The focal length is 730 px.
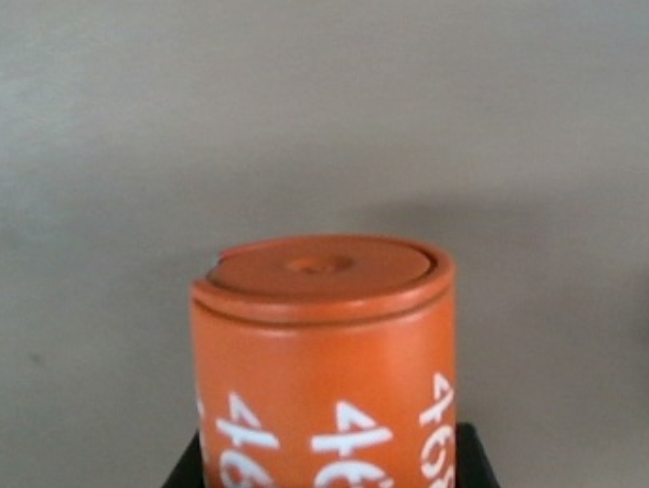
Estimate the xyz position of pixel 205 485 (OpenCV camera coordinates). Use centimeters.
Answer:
(-2.0, 4.1, 13.1)

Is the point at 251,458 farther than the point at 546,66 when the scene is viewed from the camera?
No

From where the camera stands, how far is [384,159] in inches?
6.89

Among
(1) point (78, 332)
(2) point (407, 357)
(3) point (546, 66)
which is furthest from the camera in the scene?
(1) point (78, 332)

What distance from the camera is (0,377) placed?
7.84 inches

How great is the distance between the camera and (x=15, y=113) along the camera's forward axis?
181mm

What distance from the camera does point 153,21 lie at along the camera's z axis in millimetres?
172

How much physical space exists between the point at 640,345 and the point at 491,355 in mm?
38

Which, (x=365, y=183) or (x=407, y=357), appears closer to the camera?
(x=407, y=357)

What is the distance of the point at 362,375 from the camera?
0.11 m

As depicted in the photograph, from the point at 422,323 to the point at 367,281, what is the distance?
0.01 meters

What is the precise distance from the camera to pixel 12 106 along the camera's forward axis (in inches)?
7.10

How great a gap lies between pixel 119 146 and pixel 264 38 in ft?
0.14

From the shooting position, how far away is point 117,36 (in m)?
0.17

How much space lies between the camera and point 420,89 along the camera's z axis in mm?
170

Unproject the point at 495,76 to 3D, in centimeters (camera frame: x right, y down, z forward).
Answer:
(4.1, -4.0, 16.7)

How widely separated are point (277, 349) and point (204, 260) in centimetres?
8.0

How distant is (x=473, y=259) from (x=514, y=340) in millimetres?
24

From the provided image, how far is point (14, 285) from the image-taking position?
192 mm

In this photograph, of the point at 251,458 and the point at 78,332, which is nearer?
the point at 251,458

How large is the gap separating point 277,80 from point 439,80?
0.126 ft

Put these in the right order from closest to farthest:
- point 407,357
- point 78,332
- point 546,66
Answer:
1. point 407,357
2. point 546,66
3. point 78,332

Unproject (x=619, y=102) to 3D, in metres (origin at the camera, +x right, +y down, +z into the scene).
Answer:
(0.070, -0.034, 0.166)
